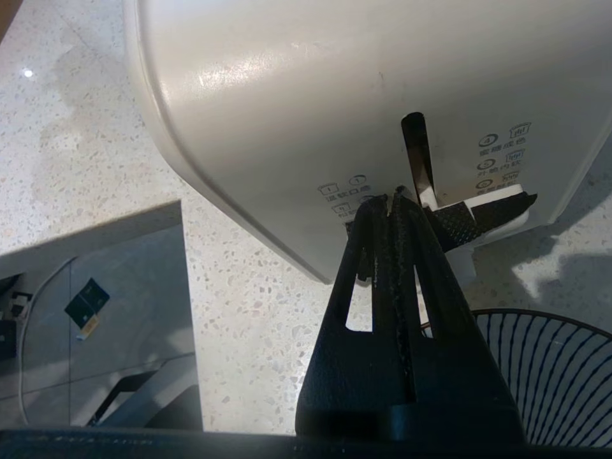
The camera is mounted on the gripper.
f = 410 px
> Could you estimate how much farther the spot at pixel <29, 67> is from the camera than the spot at pixel <519, 243>? A rough figure will do.
Approx. 0.16 m.
> Could you estimate how much farther the spot at pixel <189, 223> is from the camera than the spot at pixel <314, 105>? A rough figure will do.
Approx. 0.19 m.
> Could you estimate how much farther the spot at pixel <605, 186> is from the camera than the black-taped lever at <483, 217>? A rough figure will do.
Approx. 0.09 m.
